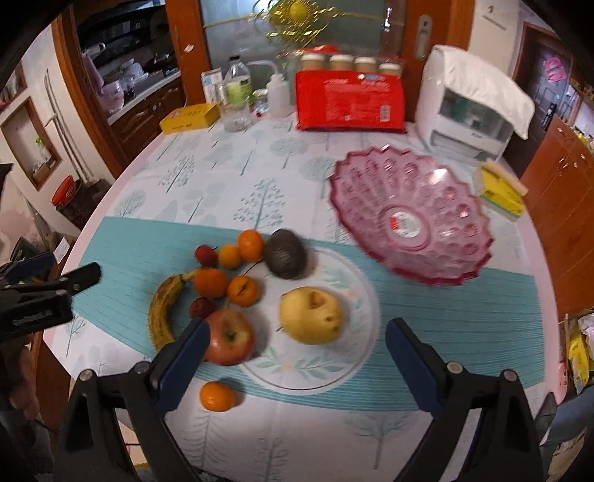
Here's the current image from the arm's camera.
(1) How far is the red apple at (228,337) from where the picture was taken?
Solution: 21.8 centimetres
(2) Check the photo: how much farther is the red bag at (349,102) than the yellow pear at (312,315)?
Solution: 21.3 centimetres
(3) Is the flat white plate at (345,356) nearer the camera than the yellow box at (189,118), or is it the reverse?
Solution: the flat white plate
(4) Depth reading at the spotted banana at (163,308)?
Solution: 26.0 centimetres
(5) Determine whether the dark avocado at (284,254) or point (134,173) is closer to the camera.
Solution: the dark avocado at (284,254)
(6) Which has the larger distance to the camera, point (198,177) or point (142,294)?
Solution: point (198,177)
(7) Depth to point (278,190), please.
Solution: 39.4 centimetres
